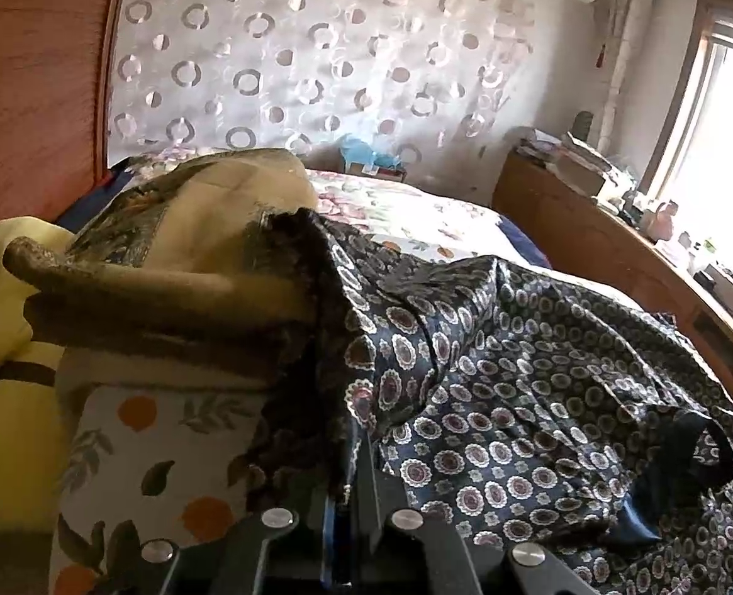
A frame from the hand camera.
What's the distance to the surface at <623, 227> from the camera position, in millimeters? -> 1391 millimeters
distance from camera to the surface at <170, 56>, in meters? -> 1.426 meters
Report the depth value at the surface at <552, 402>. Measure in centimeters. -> 23.6 centimeters
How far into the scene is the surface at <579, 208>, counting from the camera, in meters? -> 1.624 meters
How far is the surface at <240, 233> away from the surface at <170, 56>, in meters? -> 1.858 meters
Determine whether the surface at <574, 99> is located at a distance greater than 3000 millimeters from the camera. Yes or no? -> no
